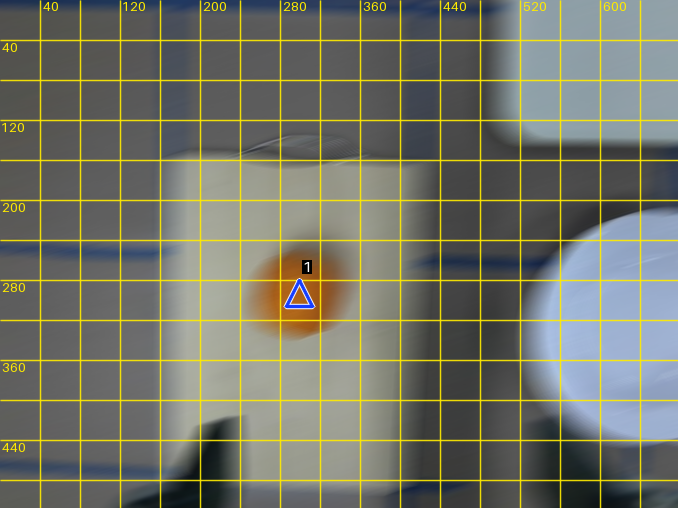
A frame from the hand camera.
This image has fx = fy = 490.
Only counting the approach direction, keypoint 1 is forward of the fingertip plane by 25.5 cm.
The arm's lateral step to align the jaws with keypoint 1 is 5.0 cm left.
